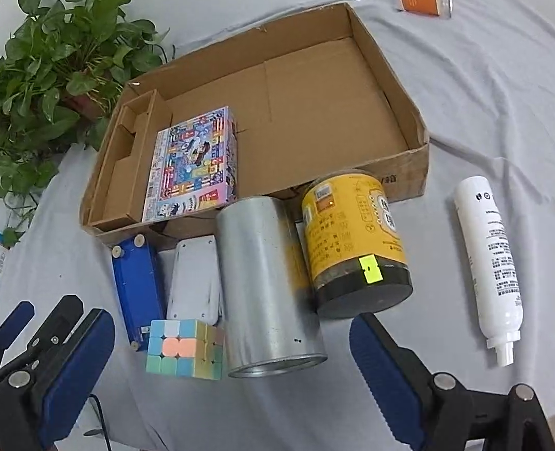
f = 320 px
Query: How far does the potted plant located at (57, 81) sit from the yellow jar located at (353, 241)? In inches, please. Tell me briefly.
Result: About 24.5 inches.
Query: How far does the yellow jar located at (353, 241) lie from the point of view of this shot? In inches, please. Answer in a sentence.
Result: Its depth is about 10.1 inches.
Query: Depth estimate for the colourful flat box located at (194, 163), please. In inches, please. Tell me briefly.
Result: About 16.9 inches.
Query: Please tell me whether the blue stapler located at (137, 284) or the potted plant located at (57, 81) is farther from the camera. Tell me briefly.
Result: Looks like the potted plant.
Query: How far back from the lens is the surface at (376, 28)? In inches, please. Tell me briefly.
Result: Estimated at 19.1 inches.
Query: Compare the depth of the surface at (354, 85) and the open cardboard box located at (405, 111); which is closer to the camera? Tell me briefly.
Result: Going with the open cardboard box located at (405, 111).
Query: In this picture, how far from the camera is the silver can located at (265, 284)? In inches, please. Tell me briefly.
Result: Roughly 10.7 inches from the viewpoint.
